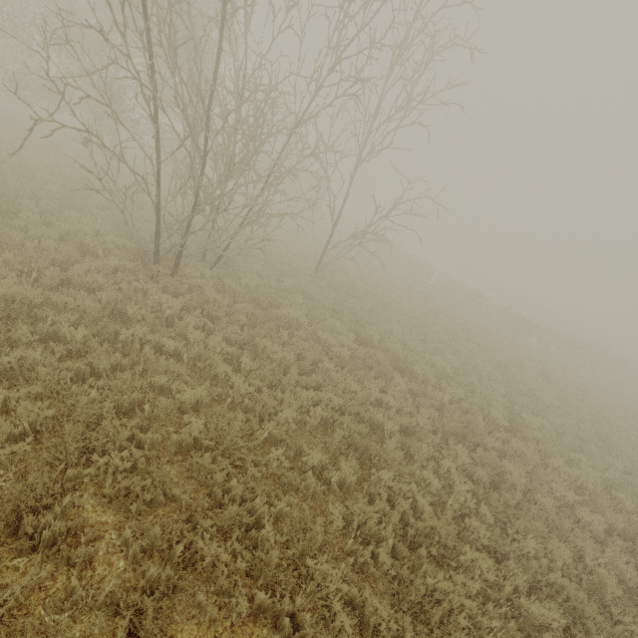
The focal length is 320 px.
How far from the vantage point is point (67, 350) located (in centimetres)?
570

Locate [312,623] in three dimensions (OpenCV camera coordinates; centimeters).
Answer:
(-8, 368, 386)

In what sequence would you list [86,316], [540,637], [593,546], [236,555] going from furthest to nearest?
[593,546] → [86,316] → [540,637] → [236,555]

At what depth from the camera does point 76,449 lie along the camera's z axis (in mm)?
4203

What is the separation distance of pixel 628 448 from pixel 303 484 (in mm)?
15216

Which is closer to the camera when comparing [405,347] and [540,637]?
[540,637]

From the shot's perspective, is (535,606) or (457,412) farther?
(457,412)

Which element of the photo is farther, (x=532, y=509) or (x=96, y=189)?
(x=96, y=189)

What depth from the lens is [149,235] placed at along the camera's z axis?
37.5 ft

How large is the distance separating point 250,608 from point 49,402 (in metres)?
4.09

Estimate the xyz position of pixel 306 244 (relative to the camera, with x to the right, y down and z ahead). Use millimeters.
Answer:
(-817, -4867, 20906)

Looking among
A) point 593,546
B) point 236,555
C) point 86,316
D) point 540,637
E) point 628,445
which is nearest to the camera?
point 236,555

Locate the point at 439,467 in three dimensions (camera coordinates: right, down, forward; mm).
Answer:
(2640, 3254, 7012)

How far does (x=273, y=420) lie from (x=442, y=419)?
17.0 ft

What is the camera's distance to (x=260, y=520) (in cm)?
448

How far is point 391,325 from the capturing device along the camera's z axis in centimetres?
1334

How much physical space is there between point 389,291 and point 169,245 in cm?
1179

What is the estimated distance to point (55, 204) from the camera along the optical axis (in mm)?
10078

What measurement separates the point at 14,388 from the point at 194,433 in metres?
2.76

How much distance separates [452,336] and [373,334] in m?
6.74

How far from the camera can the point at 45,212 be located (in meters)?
9.24

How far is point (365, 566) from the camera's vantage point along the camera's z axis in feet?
15.3
